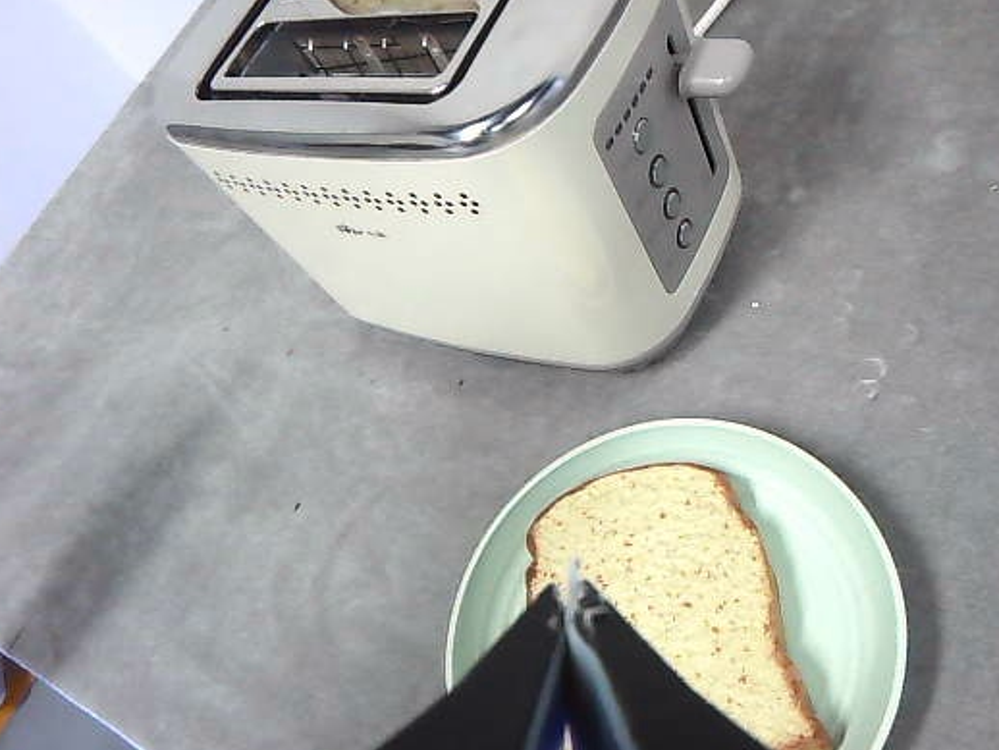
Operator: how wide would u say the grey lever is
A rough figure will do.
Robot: 3 centimetres.
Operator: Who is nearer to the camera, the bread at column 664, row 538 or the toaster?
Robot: The toaster.
